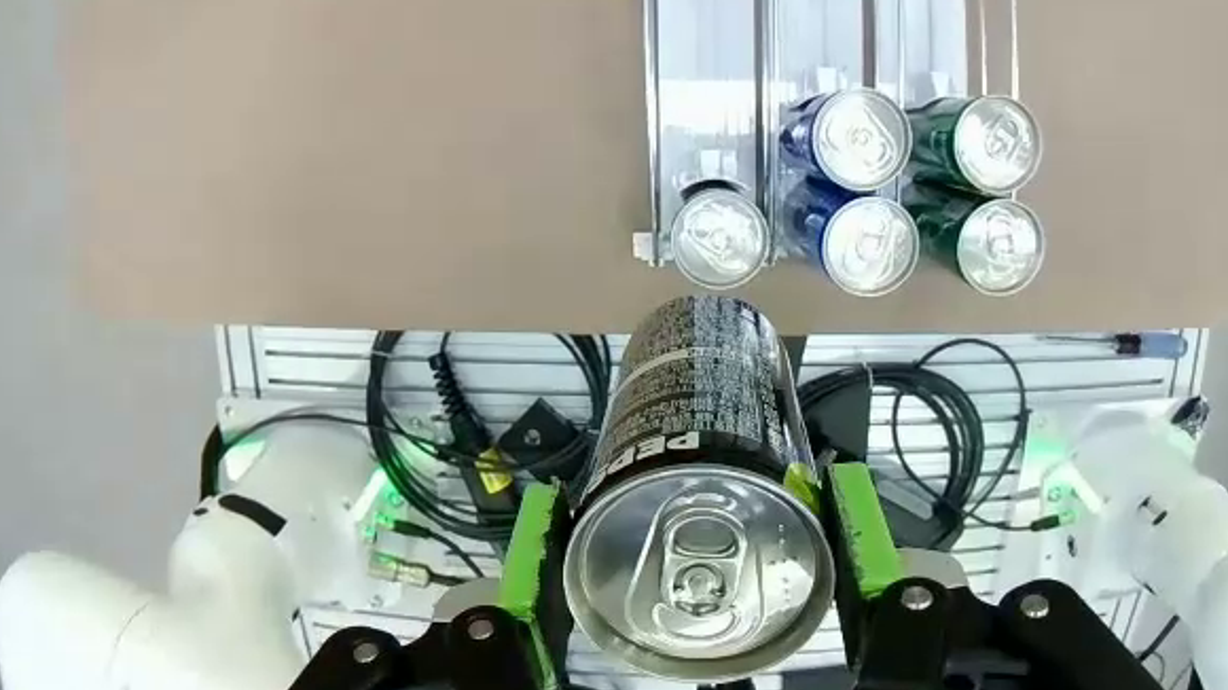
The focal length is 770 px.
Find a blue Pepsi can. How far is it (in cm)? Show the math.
Position in the image: (860, 240)
Edges: (836, 283), (860, 195)
Size in pixels = sqrt((860 - 836)^2 + (283 - 195)^2) = 91 px
Real size ≈ 4.6 cm
Distance = focal length * real size / size in pixels = 770 * 4.6 / 91 = 38.9 cm
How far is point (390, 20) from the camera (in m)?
0.50
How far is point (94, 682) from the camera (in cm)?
33.8
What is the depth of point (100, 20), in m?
0.50
